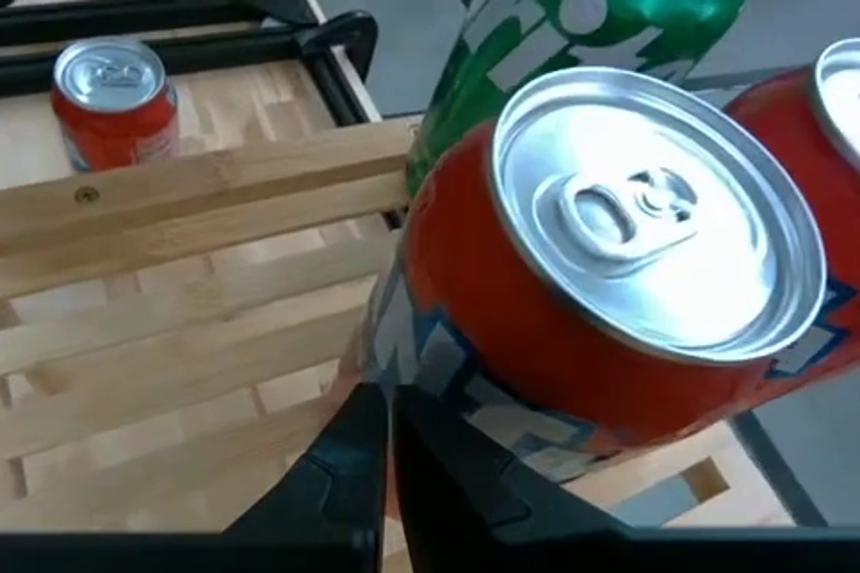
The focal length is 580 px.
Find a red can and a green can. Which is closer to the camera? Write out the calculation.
Red can: pixel (113, 95), depth: about 29.6 cm
Green can: pixel (529, 38), depth: about 15.1 cm
Compare the depths: 15.1 < 29.6
Closer: green can
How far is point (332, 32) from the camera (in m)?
0.490
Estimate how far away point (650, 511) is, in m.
0.198
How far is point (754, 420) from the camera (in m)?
1.468
